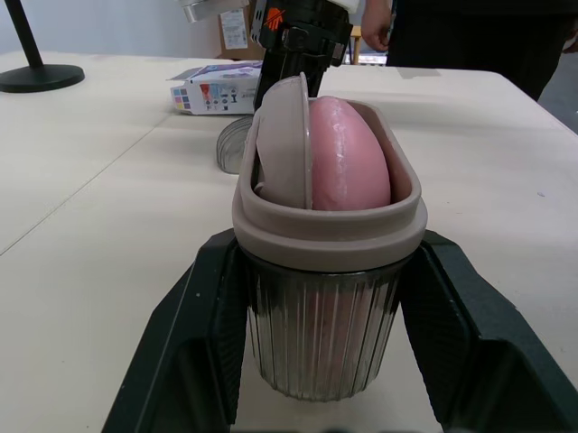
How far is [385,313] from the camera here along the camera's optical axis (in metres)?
0.085

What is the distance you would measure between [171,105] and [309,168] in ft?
1.129

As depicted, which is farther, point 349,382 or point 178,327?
point 349,382

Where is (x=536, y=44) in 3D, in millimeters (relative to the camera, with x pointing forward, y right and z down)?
(791, 558, -391)

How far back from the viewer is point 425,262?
0.075 meters

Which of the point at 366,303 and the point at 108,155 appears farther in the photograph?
the point at 108,155

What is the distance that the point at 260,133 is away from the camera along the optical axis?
82 mm

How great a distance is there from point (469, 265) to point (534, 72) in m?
0.988

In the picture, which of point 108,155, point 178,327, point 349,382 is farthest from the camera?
point 108,155

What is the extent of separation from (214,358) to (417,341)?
1.89 inches

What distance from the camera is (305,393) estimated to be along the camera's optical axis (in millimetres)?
93

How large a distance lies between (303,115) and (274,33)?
0.517 feet

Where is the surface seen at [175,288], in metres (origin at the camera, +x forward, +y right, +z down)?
(0.067, -0.022, 0.014)

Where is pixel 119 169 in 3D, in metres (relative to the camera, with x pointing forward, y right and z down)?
(0.262, -0.129, -0.035)

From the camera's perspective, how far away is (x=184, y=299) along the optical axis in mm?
64

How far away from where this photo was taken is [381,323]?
86 mm

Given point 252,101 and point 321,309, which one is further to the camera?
point 252,101

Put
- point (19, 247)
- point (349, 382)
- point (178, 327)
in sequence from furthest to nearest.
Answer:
point (19, 247) > point (349, 382) > point (178, 327)

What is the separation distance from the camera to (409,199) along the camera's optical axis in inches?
2.73

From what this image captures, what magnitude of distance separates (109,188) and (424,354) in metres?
0.230

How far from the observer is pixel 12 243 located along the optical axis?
0.192 metres

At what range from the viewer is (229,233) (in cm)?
8.4

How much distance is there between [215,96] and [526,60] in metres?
0.816
